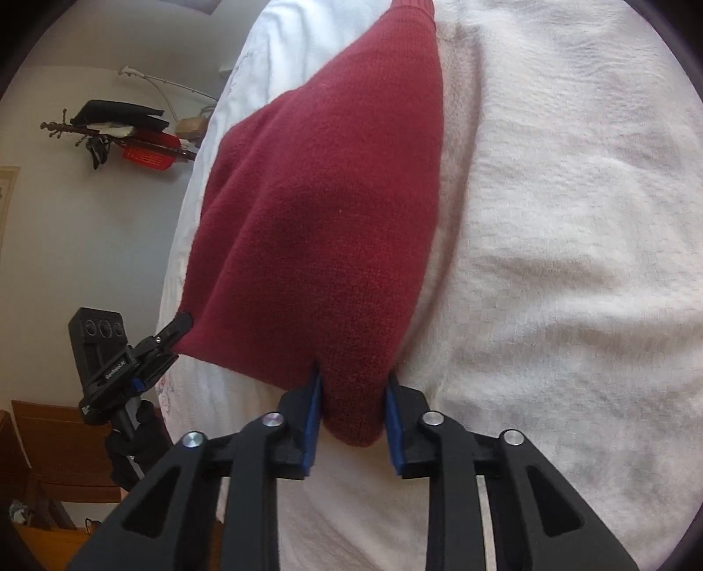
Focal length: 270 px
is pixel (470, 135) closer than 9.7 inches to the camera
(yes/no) Yes
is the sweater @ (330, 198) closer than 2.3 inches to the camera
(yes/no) No
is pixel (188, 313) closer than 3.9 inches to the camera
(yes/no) No
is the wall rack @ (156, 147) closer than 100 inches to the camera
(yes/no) Yes
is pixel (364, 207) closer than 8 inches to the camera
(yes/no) Yes
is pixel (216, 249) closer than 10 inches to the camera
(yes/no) Yes
